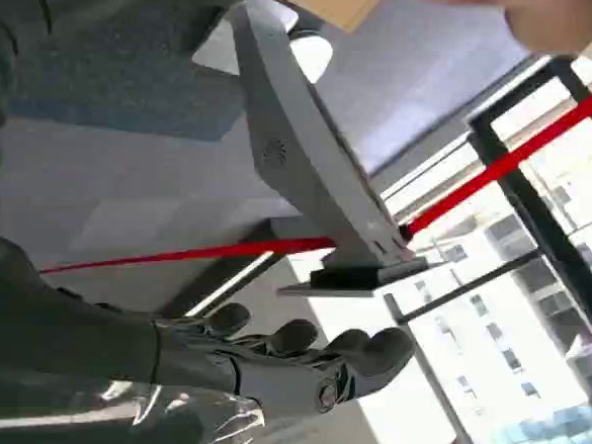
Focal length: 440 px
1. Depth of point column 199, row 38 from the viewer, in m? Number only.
1.542
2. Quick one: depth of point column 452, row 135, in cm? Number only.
318.3
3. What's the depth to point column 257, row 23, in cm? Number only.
145.9
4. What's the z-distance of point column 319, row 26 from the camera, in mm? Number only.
1714
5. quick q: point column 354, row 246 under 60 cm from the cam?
No
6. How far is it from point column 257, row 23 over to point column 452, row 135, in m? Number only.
2.137
